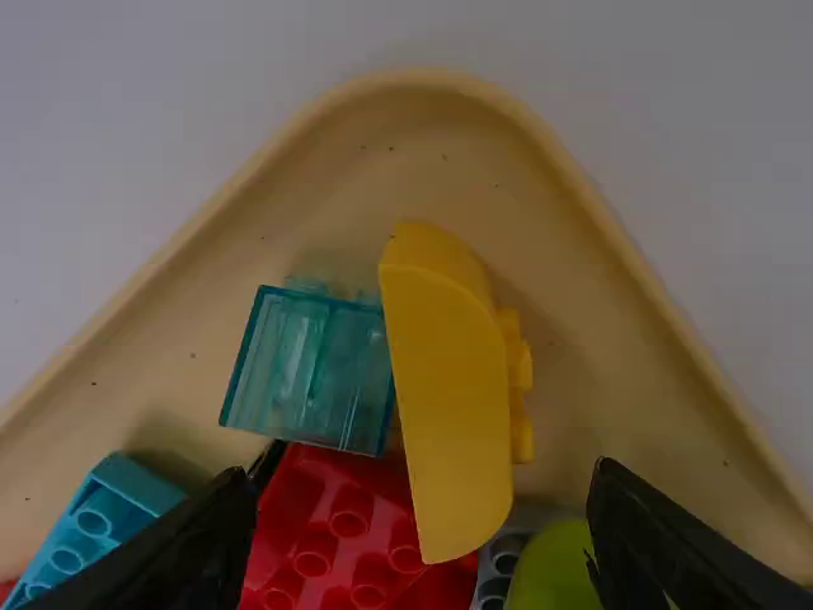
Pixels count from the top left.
An arrow in the image starts at the translucent teal block at x=311, y=378 and ends at the yellow curved block at x=459, y=350. Ignoring vertical movement, which way does it point, right or left?
A) left
B) right
B
If the translucent teal block at x=311, y=378 were pushed straight toward the yellow curved block at x=459, y=350, which way would it move from the camera's view, right or left?
A) right
B) left
A
